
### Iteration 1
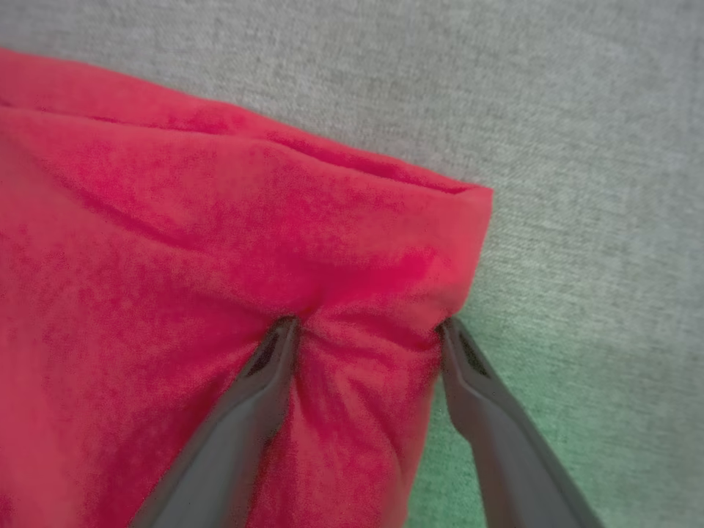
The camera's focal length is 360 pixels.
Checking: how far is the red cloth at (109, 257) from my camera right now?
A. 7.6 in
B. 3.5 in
B. 3.5 in


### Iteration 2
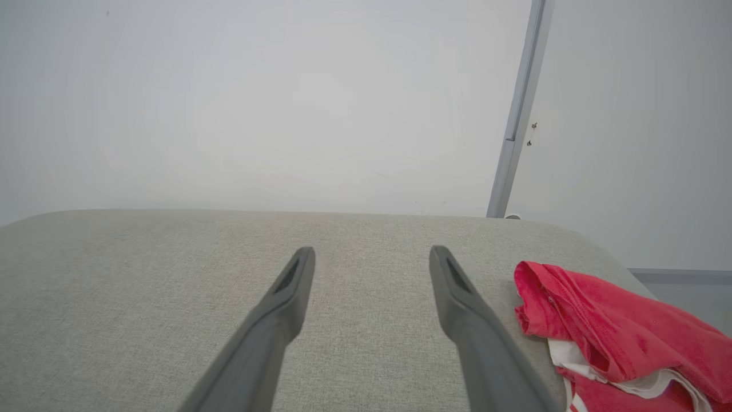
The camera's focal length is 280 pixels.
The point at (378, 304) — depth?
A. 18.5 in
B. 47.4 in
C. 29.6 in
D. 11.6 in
D. 11.6 in

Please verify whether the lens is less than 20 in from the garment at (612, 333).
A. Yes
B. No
A. Yes

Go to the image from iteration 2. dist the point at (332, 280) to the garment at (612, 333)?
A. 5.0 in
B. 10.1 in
B. 10.1 in

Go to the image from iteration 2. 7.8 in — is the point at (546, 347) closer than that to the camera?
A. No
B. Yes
A. No

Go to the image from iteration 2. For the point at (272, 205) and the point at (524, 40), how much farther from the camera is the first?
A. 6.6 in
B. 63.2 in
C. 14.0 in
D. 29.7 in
A. 6.6 in

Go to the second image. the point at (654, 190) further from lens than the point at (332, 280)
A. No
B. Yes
B. Yes

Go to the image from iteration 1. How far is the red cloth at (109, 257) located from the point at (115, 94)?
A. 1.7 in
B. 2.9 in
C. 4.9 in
A. 1.7 in

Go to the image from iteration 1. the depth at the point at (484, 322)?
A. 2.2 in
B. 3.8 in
B. 3.8 in

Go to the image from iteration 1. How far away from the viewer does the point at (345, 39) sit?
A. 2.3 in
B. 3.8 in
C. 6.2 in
B. 3.8 in

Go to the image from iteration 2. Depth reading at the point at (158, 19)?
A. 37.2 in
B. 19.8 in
B. 19.8 in

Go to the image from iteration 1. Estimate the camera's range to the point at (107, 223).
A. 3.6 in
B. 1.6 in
A. 3.6 in

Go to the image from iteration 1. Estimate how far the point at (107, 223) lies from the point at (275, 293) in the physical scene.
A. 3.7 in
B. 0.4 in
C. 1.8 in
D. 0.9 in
C. 1.8 in

